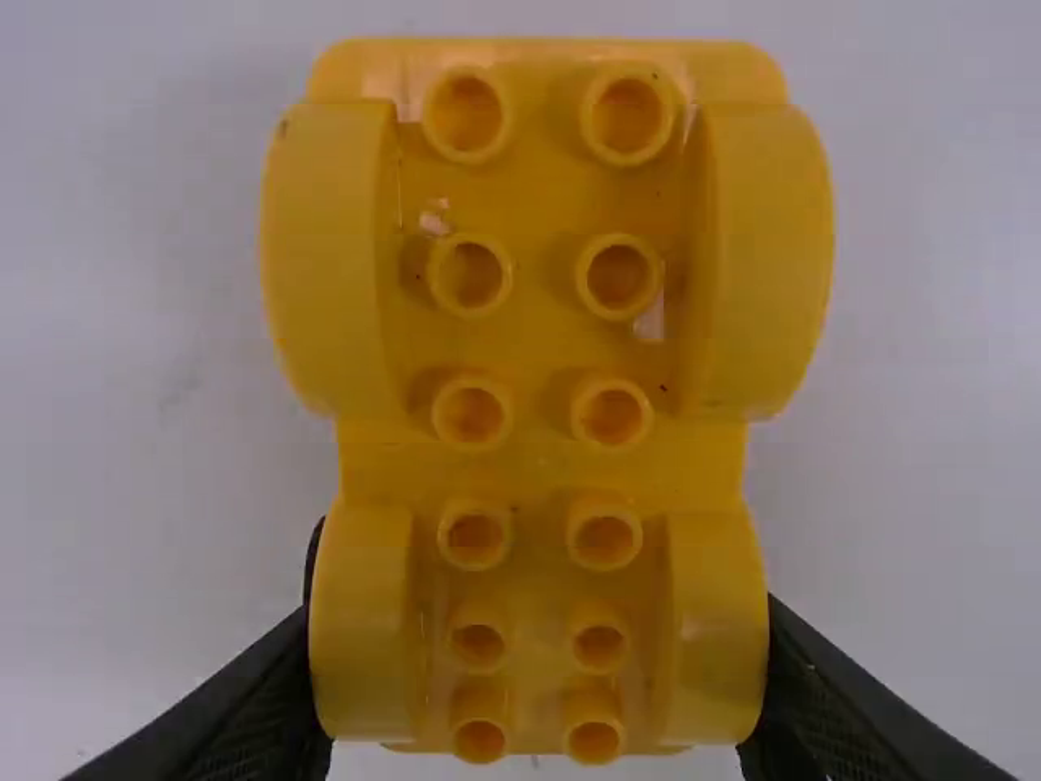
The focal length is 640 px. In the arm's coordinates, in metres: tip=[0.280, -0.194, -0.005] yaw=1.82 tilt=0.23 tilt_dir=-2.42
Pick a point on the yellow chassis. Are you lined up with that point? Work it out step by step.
Yellow chassis: pixel (540, 464)
Spot straight below the gripper: (537, 627)
Error right in the image ≈ 0.002 m
Error up in the image ≈ 0.028 m
Image right, in the arm's axes = (cos(yaw), sin(yaw)) = (cos(1.82), sin(1.82)) = (-0.247, 0.969)
Image up, in the arm's axes = (-sin(yaw), cos(yaw)) = (-0.969, -0.247)
Move = error right · image right + error up · image up = 0.002 · (-0.247, 0.969) + 0.028 · (-0.969, -0.247) = (-0.028, -0.005) m
Target = tip + move = (0.280, -0.194) + (-0.028, -0.005) = (0.252, -0.199) m
Length of the move = √((-0.028)² + (-0.005)²) = 0.028 m
Lined up (within 0.02 m)? 0.028 ≥ 0.02, so no
